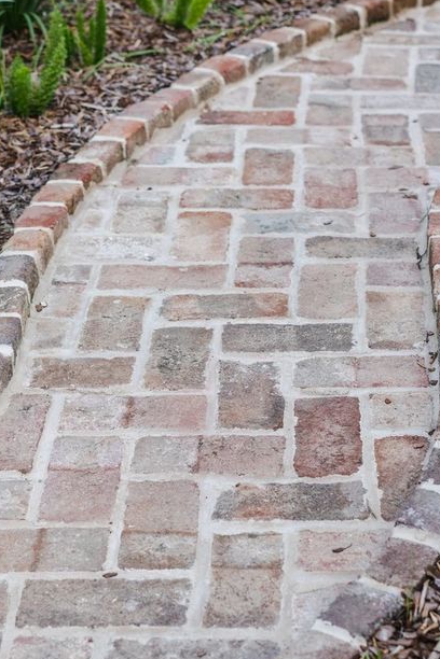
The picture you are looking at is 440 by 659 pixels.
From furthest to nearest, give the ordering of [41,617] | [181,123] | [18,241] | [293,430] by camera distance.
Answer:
[181,123]
[18,241]
[293,430]
[41,617]

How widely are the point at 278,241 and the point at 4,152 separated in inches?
42.7

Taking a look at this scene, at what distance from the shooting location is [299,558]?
3002mm

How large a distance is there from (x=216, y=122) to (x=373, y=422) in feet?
6.46

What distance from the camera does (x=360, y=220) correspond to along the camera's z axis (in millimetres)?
4377

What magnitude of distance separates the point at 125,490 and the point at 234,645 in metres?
0.62

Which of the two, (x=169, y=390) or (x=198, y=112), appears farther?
(x=198, y=112)

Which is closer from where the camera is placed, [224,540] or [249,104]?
[224,540]

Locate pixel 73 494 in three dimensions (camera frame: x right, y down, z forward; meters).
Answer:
(-0.36, 0.41, 3.24)

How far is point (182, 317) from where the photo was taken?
3.91 m

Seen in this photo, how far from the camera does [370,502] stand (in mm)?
3164

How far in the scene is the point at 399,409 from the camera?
3486mm

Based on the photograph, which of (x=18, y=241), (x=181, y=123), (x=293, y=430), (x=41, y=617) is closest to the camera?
(x=41, y=617)

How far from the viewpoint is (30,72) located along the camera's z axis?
5038 mm

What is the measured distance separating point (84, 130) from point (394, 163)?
1.13 m

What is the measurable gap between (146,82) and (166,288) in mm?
1432

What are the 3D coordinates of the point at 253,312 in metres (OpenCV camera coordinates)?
(0.10, -0.05, 3.92)

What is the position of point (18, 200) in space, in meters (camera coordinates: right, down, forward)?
(-0.67, -0.43, 4.42)

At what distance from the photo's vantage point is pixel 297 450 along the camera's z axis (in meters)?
3.35

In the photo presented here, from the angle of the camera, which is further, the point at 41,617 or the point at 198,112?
the point at 198,112

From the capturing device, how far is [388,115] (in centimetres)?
507

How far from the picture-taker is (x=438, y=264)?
394cm

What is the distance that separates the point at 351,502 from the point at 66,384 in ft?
3.02
